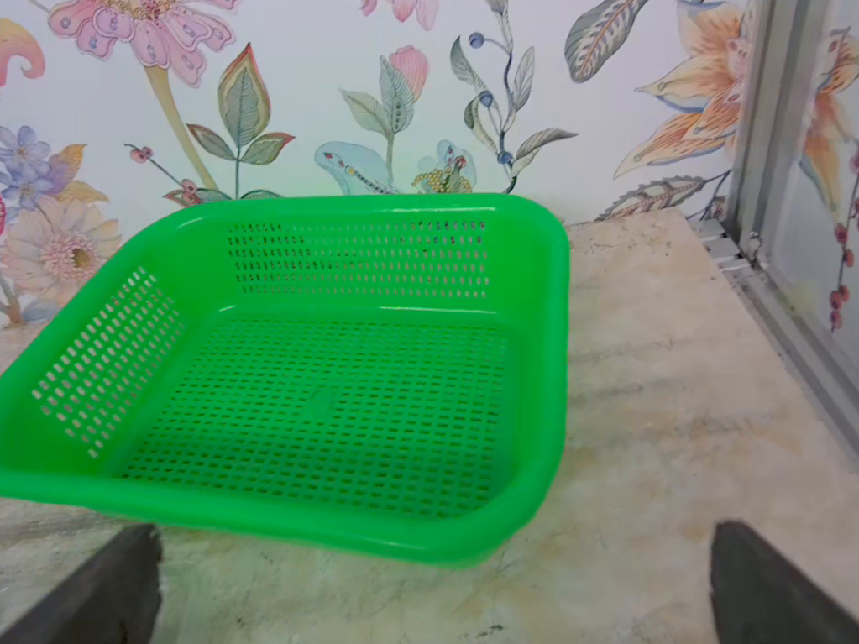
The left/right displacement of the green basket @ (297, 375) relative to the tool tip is 12.0 cm to the left.
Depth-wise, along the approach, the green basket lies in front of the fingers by 32.8 cm.
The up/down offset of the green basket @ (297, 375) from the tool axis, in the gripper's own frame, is 22.6 cm down.
